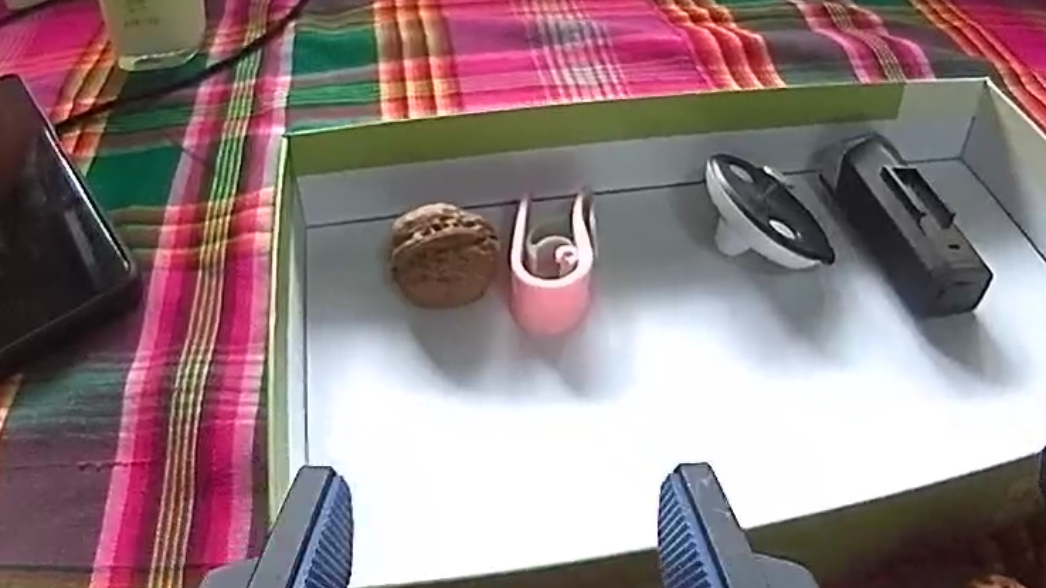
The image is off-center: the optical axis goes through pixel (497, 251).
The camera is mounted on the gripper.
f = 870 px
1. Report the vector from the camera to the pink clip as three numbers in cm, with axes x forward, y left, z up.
(24.1, -1.4, 0.0)
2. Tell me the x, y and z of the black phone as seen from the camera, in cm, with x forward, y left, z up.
(25.5, 16.6, 1.1)
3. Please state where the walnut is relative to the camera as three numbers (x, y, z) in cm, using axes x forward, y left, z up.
(22.8, 1.5, 0.3)
